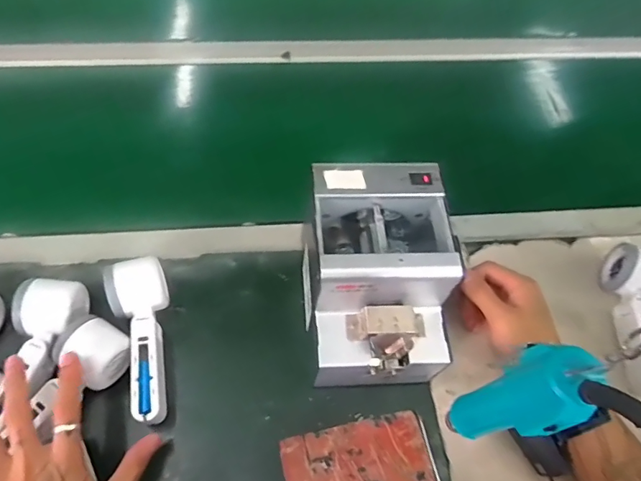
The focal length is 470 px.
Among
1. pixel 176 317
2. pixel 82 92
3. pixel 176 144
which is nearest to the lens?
pixel 176 317

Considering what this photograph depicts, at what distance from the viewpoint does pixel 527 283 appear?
0.486m

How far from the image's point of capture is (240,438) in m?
0.451

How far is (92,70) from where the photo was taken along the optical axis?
81.3 centimetres

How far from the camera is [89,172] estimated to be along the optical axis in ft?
2.860

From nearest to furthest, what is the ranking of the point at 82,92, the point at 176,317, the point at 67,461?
the point at 67,461
the point at 176,317
the point at 82,92

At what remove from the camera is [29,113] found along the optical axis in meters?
0.804

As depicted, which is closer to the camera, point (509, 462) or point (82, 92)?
point (509, 462)

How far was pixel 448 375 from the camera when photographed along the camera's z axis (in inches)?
20.13

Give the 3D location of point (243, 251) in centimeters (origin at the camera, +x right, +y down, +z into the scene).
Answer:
(-9.0, 1.3, 54.9)

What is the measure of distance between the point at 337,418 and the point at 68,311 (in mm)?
289

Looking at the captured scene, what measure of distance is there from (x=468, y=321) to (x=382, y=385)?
0.389 ft

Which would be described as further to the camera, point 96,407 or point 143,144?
point 143,144

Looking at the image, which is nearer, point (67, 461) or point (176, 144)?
point (67, 461)

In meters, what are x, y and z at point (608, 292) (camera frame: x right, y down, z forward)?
(0.337, 0.063, 0.564)

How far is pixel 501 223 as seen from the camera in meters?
0.607

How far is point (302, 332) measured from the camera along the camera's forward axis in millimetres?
520

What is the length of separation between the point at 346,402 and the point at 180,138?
637 mm

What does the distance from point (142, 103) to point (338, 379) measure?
0.639 metres

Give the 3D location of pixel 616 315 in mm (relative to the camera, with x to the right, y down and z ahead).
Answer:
(338, 86, 547)

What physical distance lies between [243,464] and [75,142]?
671mm

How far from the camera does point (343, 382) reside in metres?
0.489

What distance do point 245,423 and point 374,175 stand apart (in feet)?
0.893
